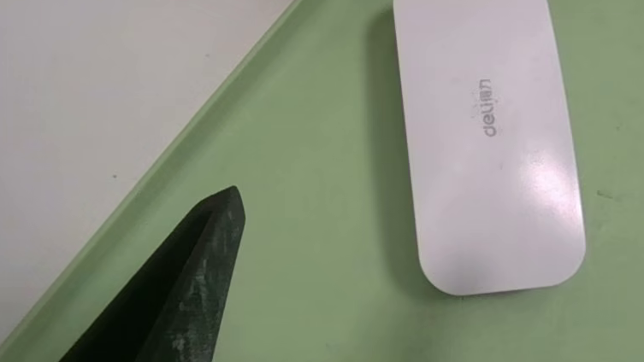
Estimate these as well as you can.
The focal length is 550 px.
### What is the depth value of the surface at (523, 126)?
The camera is 7.6 in from the surface at (523, 126).

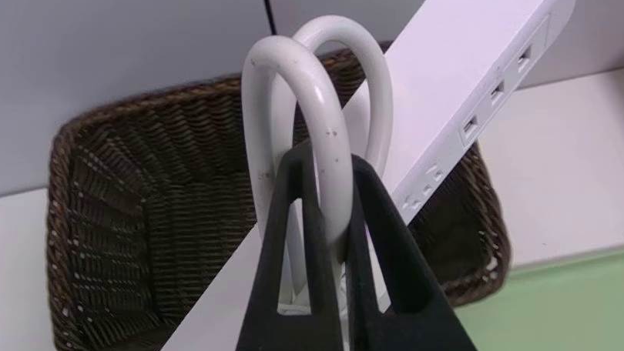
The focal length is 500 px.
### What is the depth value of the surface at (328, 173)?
The camera is 4.7 in from the surface at (328, 173).

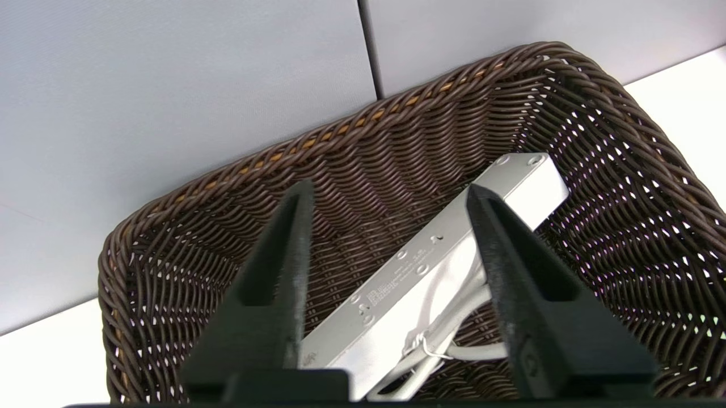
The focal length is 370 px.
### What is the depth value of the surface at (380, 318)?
The camera is 8.3 in from the surface at (380, 318).

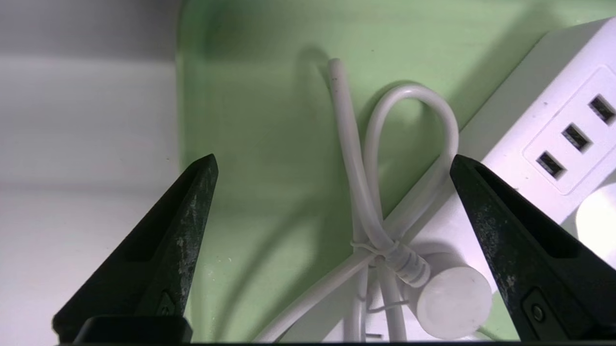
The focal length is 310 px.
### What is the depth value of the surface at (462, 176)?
The camera is 4.4 in from the surface at (462, 176).

